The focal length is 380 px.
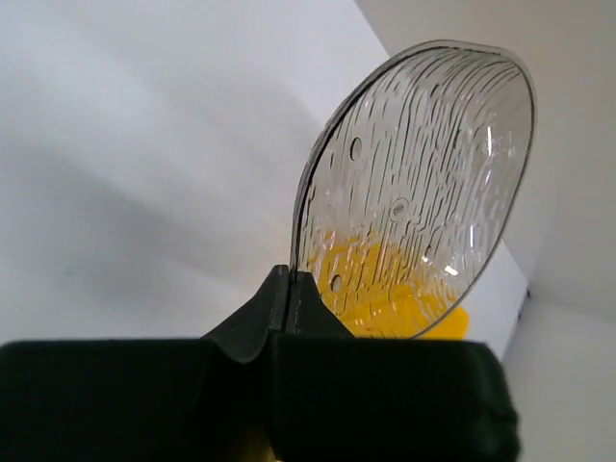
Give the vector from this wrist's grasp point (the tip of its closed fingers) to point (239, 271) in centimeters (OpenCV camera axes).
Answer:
(-5.0, 1.4, 16.0)

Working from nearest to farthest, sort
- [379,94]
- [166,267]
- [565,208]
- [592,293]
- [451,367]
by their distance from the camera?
[451,367] < [379,94] < [166,267] < [565,208] < [592,293]

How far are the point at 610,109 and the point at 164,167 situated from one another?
37.8 cm

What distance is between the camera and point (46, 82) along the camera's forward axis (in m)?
0.200

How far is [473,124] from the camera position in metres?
0.199

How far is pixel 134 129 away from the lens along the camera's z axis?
0.770 feet

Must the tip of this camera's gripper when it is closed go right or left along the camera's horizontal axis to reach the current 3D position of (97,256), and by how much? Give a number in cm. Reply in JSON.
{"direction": "left", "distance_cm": 12.6}

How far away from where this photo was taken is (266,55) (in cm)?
29.1

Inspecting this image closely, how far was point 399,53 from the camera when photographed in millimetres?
387

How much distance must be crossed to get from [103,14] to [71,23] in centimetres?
1.9

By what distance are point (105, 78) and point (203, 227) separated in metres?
0.113

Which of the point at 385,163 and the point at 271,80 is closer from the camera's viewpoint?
the point at 385,163

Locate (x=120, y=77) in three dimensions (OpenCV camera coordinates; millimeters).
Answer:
(-112, -94, 224)

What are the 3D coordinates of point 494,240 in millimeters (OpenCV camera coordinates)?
(117, 3, 236)

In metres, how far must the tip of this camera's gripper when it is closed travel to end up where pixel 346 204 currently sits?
0.050

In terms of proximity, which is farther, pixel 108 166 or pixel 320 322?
pixel 108 166

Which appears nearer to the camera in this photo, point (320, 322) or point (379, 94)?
point (320, 322)

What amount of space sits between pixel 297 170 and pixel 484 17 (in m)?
0.200

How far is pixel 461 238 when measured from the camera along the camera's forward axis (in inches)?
8.81

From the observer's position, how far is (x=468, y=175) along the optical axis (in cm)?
21.1

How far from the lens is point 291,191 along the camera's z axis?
33.0cm

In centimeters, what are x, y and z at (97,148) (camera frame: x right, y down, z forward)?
(-12.5, -5.1, 22.3)

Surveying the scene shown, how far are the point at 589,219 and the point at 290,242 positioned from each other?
0.420 metres

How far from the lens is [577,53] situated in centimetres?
30.1

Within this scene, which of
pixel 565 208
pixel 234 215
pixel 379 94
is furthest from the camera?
pixel 565 208

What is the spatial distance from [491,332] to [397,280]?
0.588m

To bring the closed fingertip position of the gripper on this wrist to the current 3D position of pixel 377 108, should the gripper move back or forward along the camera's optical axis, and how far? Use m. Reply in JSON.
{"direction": "forward", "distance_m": 0.023}
